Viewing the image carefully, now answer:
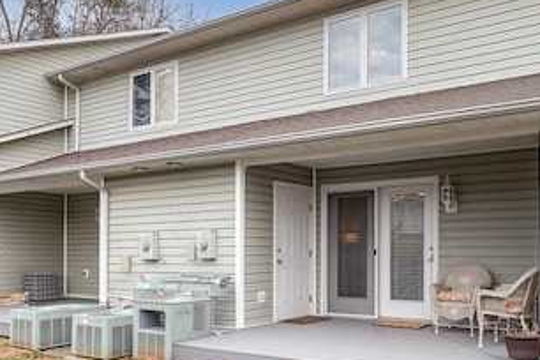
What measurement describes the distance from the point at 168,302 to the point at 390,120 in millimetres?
3268

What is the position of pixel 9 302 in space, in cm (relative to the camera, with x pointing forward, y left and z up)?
(1146, 477, -225)

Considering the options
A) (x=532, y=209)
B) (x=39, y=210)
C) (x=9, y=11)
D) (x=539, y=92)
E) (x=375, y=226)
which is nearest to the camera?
(x=539, y=92)

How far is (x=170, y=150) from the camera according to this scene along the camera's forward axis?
840 centimetres

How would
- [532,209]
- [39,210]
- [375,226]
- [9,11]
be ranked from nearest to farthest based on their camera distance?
1. [532,209]
2. [375,226]
3. [39,210]
4. [9,11]

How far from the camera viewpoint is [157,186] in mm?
9102

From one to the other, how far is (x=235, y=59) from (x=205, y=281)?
144 inches

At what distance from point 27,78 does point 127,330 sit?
23.4 ft

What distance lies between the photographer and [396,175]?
8.27 metres

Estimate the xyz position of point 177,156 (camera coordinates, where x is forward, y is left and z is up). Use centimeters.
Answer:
(813, 122, 32)

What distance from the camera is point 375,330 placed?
7.42 m

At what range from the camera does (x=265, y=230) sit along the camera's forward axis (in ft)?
27.2

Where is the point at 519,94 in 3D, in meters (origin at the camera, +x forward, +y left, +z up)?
(5.68, -2.42, 0.83)

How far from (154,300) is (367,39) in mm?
4401

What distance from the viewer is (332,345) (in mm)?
6561

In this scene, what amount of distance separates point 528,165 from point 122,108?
739 cm

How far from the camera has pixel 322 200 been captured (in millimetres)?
9077

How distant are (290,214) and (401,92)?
7.81 ft

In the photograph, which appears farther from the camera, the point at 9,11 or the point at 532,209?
the point at 9,11

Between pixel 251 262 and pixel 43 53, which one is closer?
pixel 251 262

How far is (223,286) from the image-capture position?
7946 millimetres

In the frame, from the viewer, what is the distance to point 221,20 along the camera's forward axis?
921 centimetres

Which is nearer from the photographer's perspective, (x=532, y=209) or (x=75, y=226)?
(x=532, y=209)
